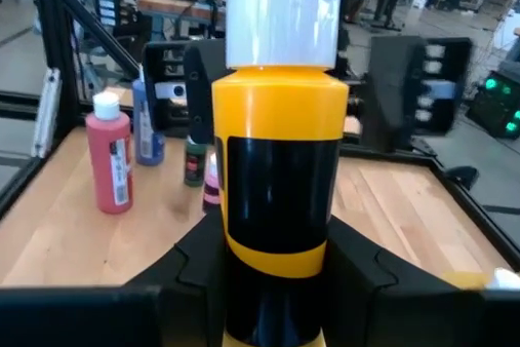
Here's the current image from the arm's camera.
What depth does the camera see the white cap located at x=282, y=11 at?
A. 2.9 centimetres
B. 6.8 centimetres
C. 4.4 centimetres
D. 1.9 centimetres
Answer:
B
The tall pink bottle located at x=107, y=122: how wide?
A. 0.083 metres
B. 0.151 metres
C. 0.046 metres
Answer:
C
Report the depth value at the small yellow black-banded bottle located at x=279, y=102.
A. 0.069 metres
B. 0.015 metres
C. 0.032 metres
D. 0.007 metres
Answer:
A
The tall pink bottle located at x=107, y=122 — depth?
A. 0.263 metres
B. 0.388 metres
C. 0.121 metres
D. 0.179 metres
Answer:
B
